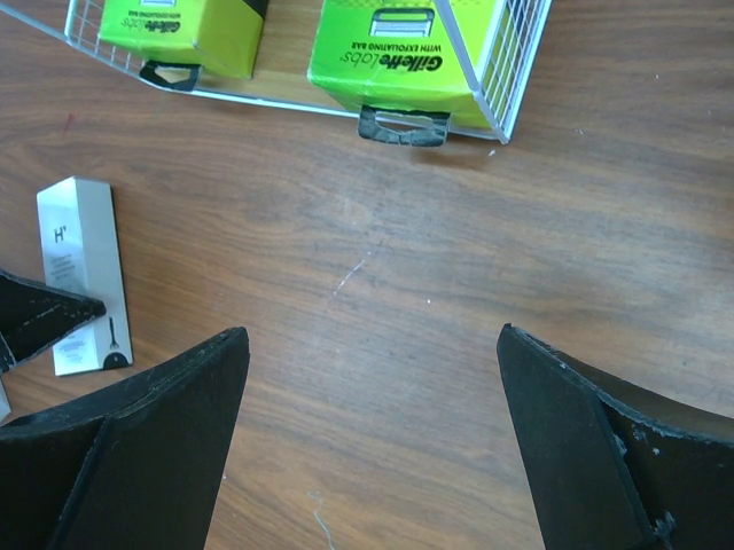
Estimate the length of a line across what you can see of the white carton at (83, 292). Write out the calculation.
Physical size ≈ 16.3 cm
Edge pixels: (69, 178), (94, 369)
Apparent size = sqrt((94 - 69)^2 + (369 - 178)^2) = 193 px
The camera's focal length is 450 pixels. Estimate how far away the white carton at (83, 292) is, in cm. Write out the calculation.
Distance from the camera = focal length * physical size / apparent size = 450 * 16.3 / 193 = 38.0 cm
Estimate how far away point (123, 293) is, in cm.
39.9
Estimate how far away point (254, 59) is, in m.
0.323
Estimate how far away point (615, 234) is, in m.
0.242
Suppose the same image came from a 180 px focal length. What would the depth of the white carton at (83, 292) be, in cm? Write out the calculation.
Distance from the camera = focal length * physical size / apparent size = 180 * 16.3 / 193 = 15.2 cm
